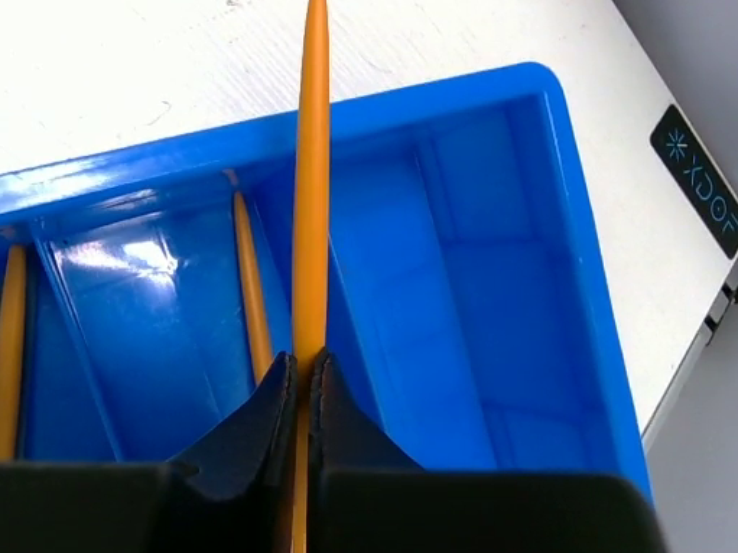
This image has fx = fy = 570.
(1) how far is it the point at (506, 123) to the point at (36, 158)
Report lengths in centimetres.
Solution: About 17.1 centimetres apart.
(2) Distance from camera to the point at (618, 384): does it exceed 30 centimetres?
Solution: no
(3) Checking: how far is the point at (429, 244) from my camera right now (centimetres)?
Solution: Roughly 27.1 centimetres.
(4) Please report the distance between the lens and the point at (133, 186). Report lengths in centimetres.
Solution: Close to 13.7 centimetres.
